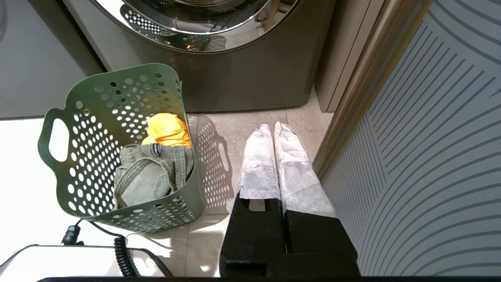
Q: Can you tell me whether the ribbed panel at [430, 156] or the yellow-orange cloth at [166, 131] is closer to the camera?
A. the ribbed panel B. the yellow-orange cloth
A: A. the ribbed panel
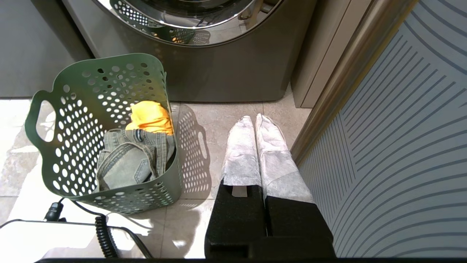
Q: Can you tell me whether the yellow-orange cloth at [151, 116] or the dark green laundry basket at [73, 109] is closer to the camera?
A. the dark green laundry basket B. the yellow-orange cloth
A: A. the dark green laundry basket
